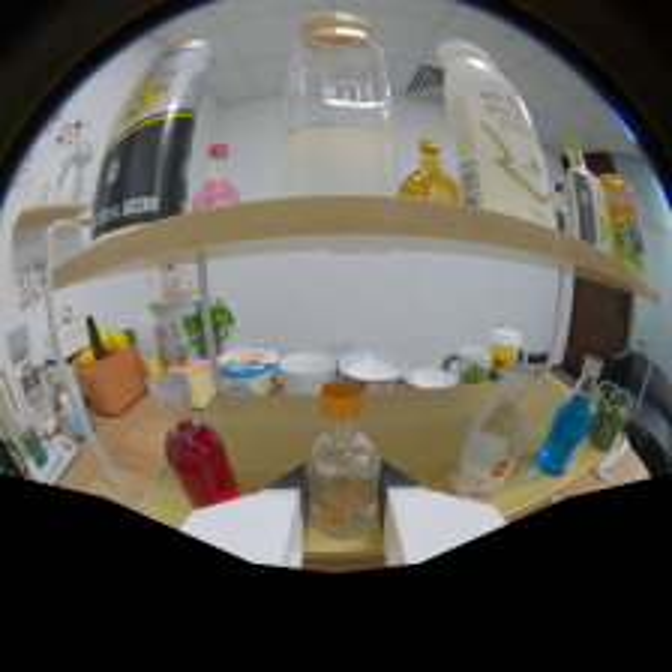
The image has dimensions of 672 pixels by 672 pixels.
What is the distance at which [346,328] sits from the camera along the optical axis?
2004 millimetres

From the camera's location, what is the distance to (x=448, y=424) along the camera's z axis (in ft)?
0.757

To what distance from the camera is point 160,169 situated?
2.97 inches

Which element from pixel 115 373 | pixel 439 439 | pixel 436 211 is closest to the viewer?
pixel 436 211

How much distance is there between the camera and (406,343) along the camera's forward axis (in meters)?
2.054

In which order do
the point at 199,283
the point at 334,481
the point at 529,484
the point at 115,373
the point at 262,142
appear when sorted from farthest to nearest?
the point at 262,142 → the point at 115,373 → the point at 199,283 → the point at 529,484 → the point at 334,481

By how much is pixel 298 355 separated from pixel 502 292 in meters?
2.085

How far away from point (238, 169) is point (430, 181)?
79.47 inches

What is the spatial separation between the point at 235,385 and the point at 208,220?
0.471 m

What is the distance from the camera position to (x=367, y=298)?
1.937 metres

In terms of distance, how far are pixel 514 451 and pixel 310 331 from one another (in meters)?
1.915

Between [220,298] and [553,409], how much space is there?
2.075m

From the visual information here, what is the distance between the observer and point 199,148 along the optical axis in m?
1.268

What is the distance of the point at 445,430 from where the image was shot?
22.3cm

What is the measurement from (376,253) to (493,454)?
1.858 metres

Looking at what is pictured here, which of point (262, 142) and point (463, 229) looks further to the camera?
point (262, 142)

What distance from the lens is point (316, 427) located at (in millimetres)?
240

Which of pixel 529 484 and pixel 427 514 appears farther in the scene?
pixel 529 484

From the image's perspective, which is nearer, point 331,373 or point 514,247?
point 514,247

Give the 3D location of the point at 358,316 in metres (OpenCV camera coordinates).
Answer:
(0.169, -0.162, 1.977)

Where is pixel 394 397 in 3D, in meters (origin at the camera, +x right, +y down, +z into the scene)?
(0.066, 0.068, 0.287)

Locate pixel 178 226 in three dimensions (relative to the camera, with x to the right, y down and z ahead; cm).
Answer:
(-4.7, -3.3, 6.3)

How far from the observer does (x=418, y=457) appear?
0.191 m
